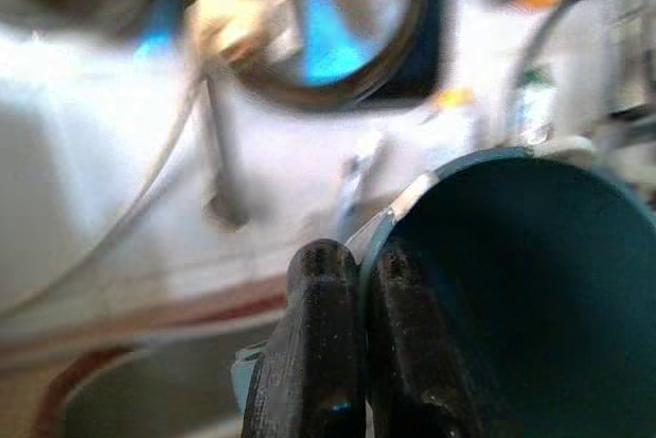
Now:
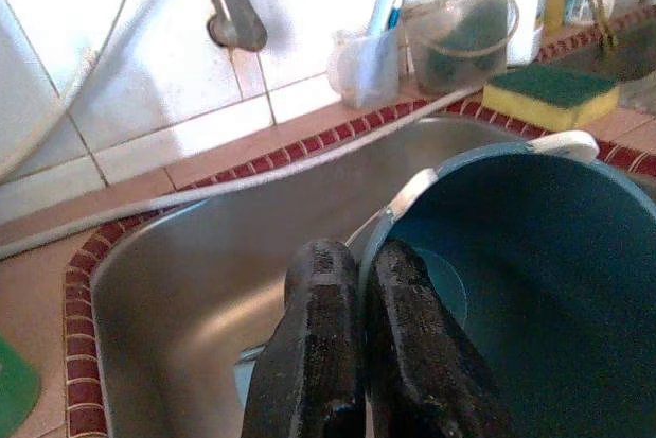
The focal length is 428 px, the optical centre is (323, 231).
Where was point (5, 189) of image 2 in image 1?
[25, 313]
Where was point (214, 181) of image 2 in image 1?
[192, 323]
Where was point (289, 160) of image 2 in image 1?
[257, 311]
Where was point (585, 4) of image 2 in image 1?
hidden
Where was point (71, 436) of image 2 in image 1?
out of view
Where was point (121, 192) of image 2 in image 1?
[114, 324]
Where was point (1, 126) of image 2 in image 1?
[37, 265]
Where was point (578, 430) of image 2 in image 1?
on the gripper
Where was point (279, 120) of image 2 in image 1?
[259, 275]
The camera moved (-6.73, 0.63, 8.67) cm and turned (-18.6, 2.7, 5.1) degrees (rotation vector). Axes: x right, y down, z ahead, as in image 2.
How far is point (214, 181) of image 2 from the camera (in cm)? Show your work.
In image 1: (192, 323)
Lens distortion: small
With the camera's turn undone = (192, 323) rotated by (18.6, -2.7, -5.1) degrees = (175, 195)
Disparity in x = 175 − 214 = -39 px
Pixels from centre = 175 − 323 = -148 px
Depth = (focal length × move right − pixels from centre × move ahead) ÷ disparity = (428 × (-6.73) − (-148) × 8.67) ÷ (-39) = (-2880.44 − (-1283.16)) ÷ (-39) = -1597.28 ÷ (-39) = 41.0 cm
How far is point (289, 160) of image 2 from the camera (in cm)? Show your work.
In image 1: (257, 311)
Lens distortion: small
With the camera's turn undone = (257, 311) rotated by (18.6, -2.7, -5.1) degrees = (238, 177)
Disparity in x = 238 − 289 = -51 px
Pixels from centre = 238 − 323 = -85 px
Depth = (focal length × move right − pixels from centre × move ahead) ÷ disparity = (428 × (-6.73) − (-85) × 8.67) ÷ (-51) = (-2880.44 − (-736.95)) ÷ (-51) = -2143.49 ÷ (-51) = 42.0 cm
